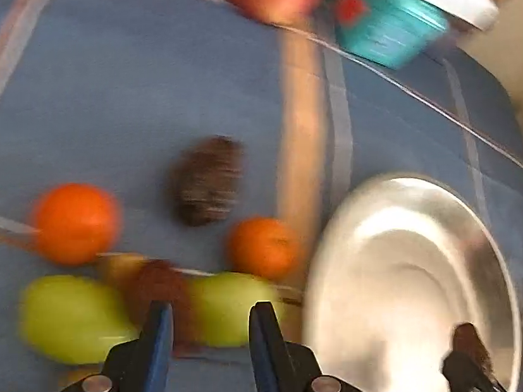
If every pixel's y were replaced by height minus y, which side would the orange located at (74, 219) land on, right or left? Answer: left
From which side should air be blown at the orange located at (74, 219) to move it toward the photo's middle, left or right? Answer: left
